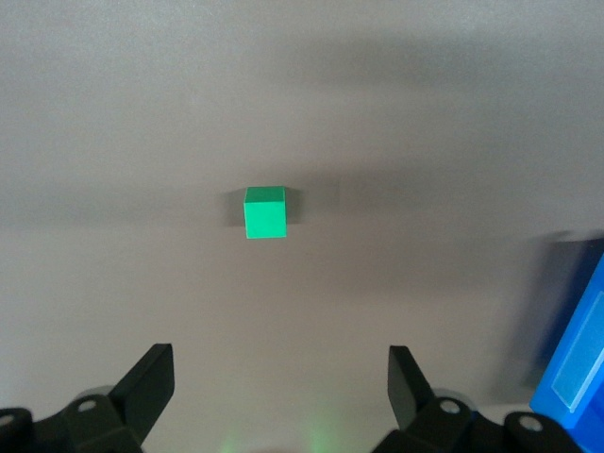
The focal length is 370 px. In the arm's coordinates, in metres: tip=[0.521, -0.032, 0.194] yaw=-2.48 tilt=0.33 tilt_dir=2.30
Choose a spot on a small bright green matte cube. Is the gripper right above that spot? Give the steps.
Small bright green matte cube: at (265, 202)
Going straight down, the gripper lands at: (287, 228)
Gap right in the picture ≈ -0.018 m
Gap up in the picture ≈ 0.024 m
Picture right, in the arm's axes = (cos(yaw), sin(yaw)) = (cos(-2.48), sin(-2.48)) = (-0.789, -0.614)
Picture up, in the arm's axes = (-sin(yaw), cos(yaw)) = (0.614, -0.789)
Move = gap right × picture right + gap up × picture up = -0.018 × (-0.789, -0.614) + 0.024 × (0.614, -0.789) = (0.029, -0.008) m
New position = tip + move = (0.521, -0.032) + (0.029, -0.008) = (0.550, -0.040) m
Distance to move = √(0.029² + (-0.008)²) = 0.030 m
Lined up (within 0.02 m)? 0.030 ≥ 0.02, so no
